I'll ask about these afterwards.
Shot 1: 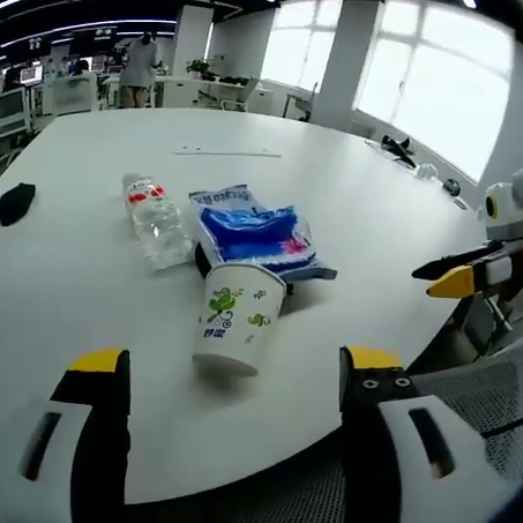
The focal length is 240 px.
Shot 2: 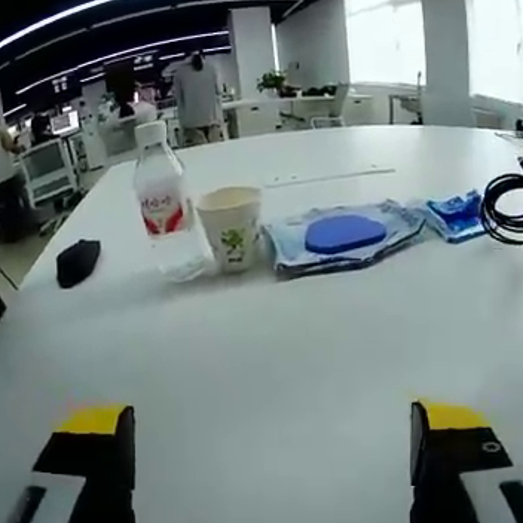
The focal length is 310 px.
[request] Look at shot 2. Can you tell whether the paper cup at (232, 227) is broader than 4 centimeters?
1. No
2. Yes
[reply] 2. Yes
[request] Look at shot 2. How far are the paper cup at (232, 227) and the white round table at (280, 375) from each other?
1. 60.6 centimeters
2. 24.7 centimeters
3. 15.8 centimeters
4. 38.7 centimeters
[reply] 3. 15.8 centimeters
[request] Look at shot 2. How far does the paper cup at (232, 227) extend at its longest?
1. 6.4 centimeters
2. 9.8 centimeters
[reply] 2. 9.8 centimeters
